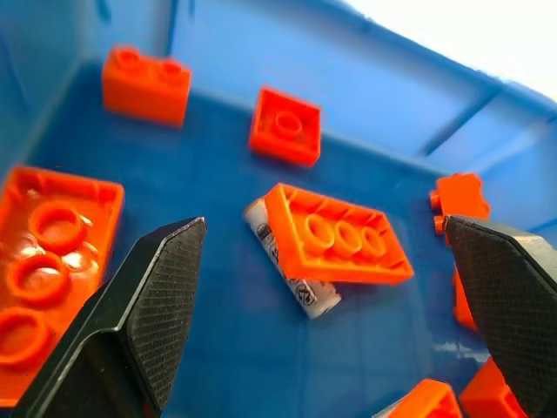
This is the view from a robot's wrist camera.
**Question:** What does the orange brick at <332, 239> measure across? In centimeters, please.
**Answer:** 3.6

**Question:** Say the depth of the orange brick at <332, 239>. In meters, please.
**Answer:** 0.145

